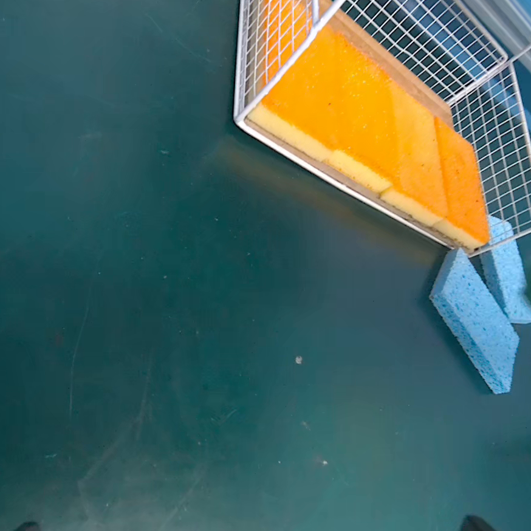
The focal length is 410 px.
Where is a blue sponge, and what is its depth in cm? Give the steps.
Pixel: (475, 318)
Opposite edges: (441, 267), (512, 374)
Size in pixels = √((512 − 441)² + (374 − 267)²) = 128 px
True size ≈ 12.4 cm
Depth = focal length × true size / size in pixels = 410 × 12.4 / 128 = 39.7 cm
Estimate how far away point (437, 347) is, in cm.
36.1
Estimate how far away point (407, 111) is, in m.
0.37
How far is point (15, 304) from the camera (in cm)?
17.8
